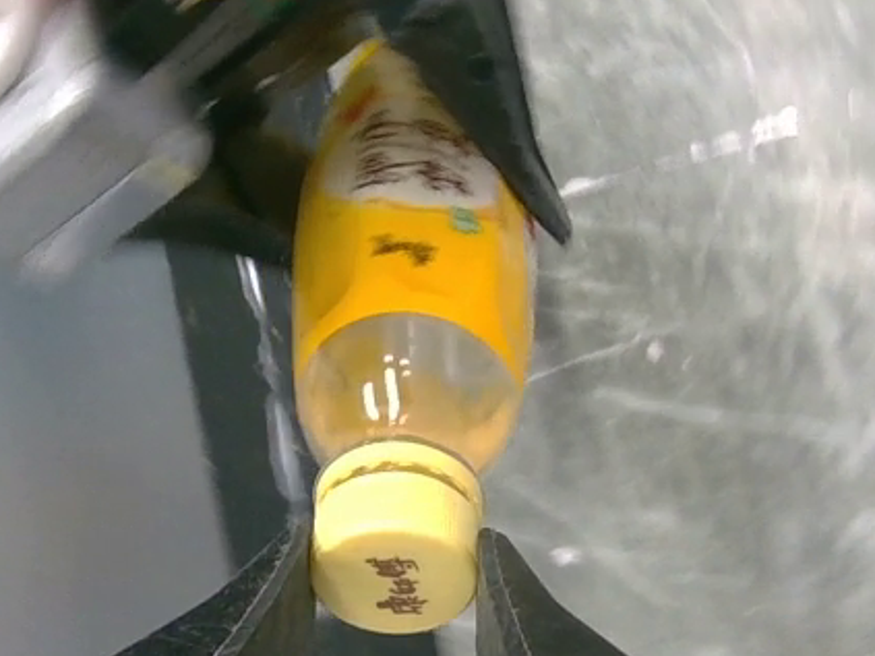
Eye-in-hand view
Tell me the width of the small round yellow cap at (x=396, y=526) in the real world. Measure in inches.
1.1
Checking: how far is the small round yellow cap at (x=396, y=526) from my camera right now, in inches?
5.2
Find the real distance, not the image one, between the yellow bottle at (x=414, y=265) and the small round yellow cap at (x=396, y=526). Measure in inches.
2.5
